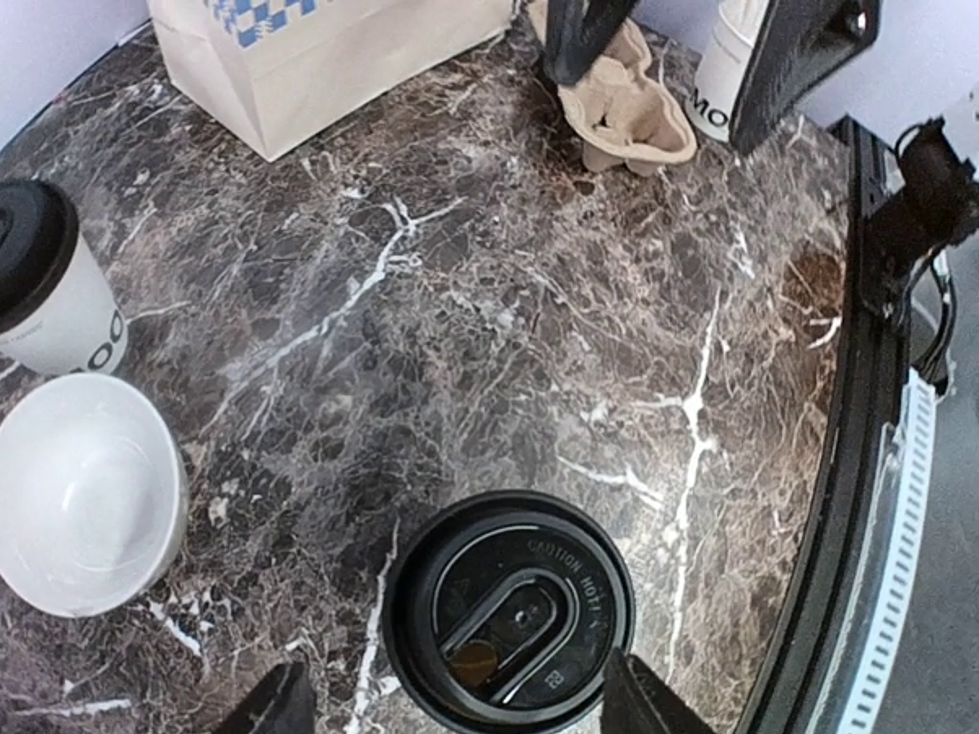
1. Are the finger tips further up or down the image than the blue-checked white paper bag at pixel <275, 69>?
Down.
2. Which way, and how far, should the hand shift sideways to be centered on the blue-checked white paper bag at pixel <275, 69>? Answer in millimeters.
Left by 111 millimeters.
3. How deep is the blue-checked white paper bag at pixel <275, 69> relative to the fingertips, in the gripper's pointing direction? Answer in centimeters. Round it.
30 centimeters.
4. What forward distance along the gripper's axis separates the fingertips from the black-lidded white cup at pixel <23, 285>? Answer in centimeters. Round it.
13 centimeters.
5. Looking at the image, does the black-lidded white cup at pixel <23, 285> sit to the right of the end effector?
No.
